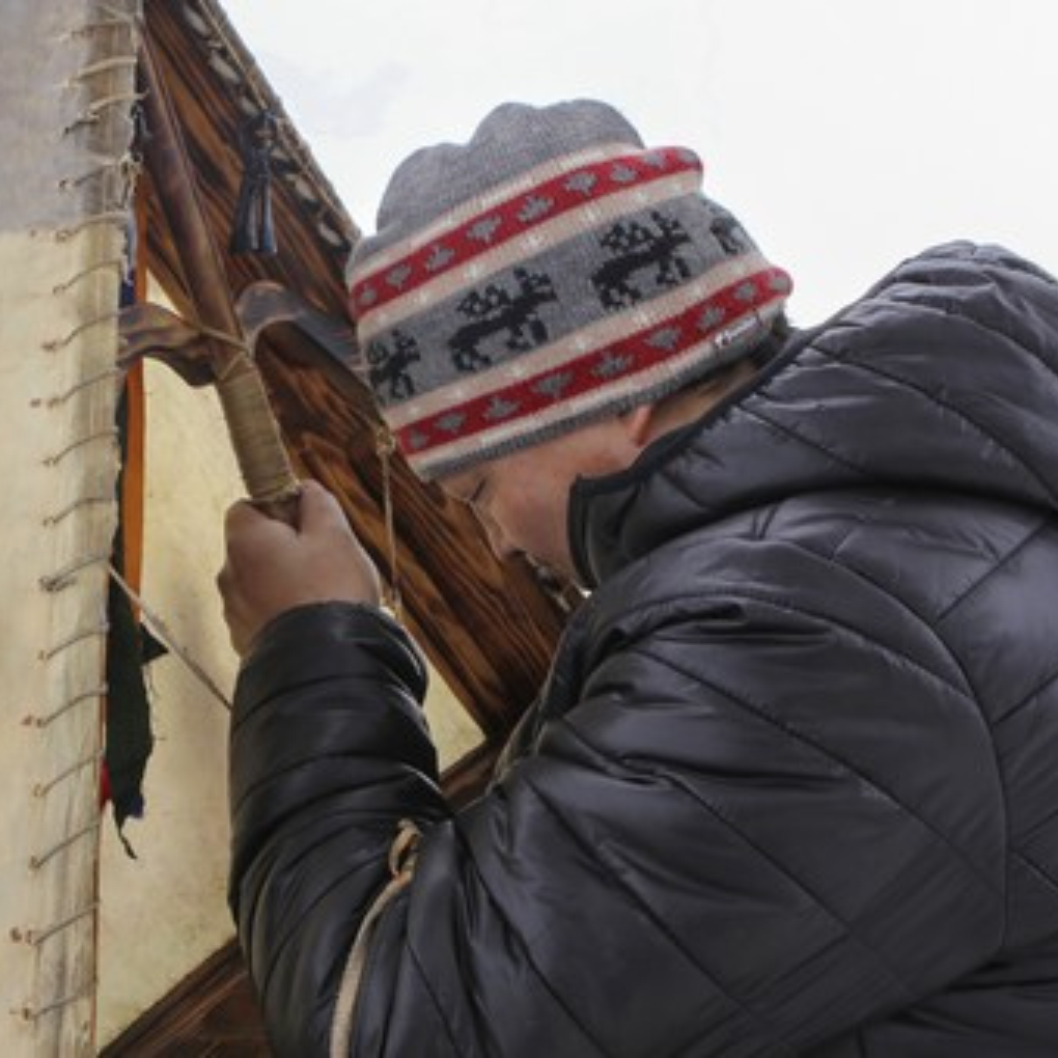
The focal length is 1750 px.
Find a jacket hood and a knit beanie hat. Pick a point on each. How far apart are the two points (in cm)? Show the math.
Jacket hood: pixel (931, 418), depth ≈ 88.5 cm
Knit beanie hat: pixel (546, 284), depth ≈ 99.3 cm
Offset across the image ≈ 20.3 cm
Depth offset = 99.3 − 88.5 = 10.8 cm
Straight-line distance = √(offset across the image² + depth offset²) = √(20.3² + 10.8²) = 23.0 cm
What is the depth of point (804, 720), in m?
0.819
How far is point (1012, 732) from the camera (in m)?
0.855
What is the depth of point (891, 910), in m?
0.829
